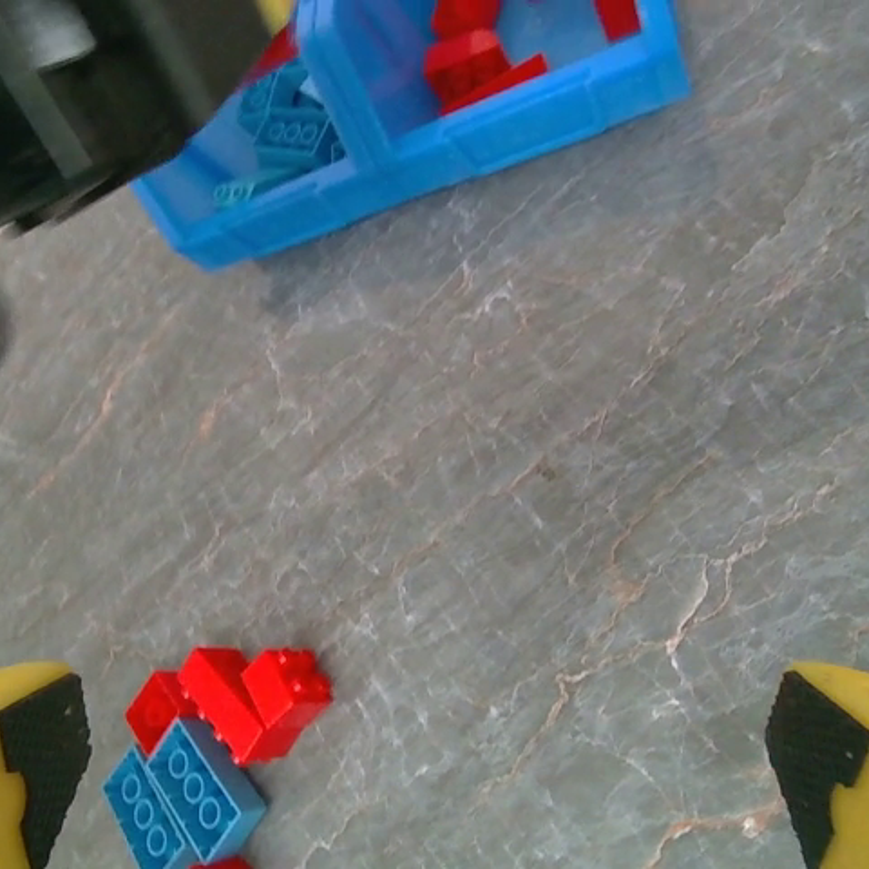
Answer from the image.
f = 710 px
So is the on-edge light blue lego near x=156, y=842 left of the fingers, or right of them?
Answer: left
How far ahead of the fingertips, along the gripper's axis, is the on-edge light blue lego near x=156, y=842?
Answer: around 15.8 cm
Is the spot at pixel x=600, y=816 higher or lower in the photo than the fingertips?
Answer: lower
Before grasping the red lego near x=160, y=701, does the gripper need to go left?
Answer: yep
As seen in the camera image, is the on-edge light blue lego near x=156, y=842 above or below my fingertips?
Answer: below
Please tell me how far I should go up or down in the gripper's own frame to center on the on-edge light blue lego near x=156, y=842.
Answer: 27.1 cm down
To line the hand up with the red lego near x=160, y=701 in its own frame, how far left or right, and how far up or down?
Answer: 14.2 cm left; 22.3 cm down
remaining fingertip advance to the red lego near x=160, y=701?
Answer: around 20.6 cm
